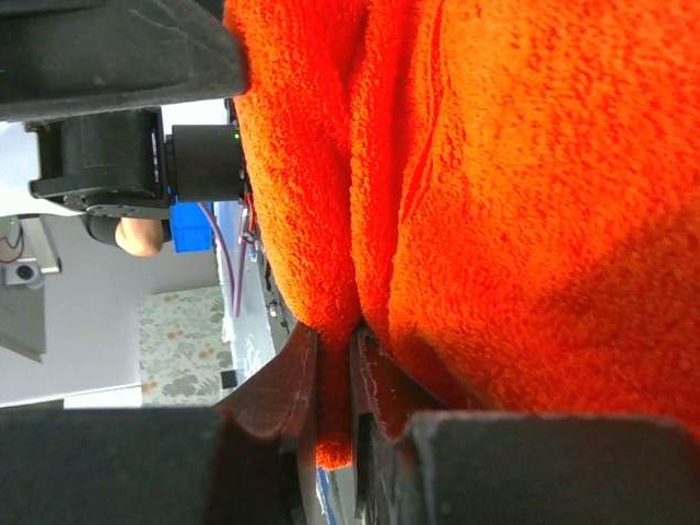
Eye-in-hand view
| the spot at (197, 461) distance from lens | 3 centimetres |
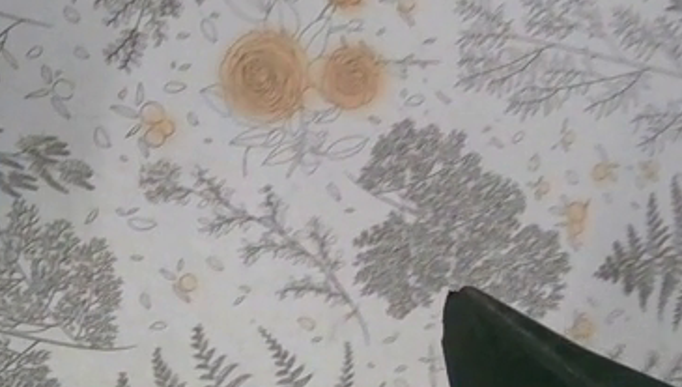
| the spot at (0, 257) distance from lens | 30 centimetres |
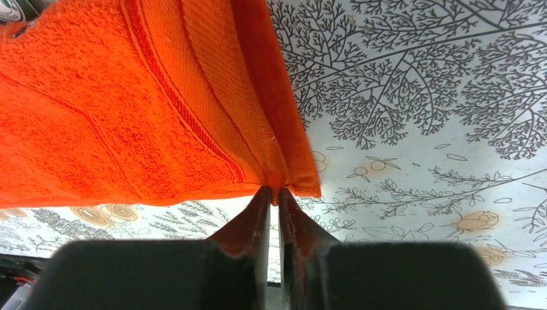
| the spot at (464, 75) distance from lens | 10 centimetres |
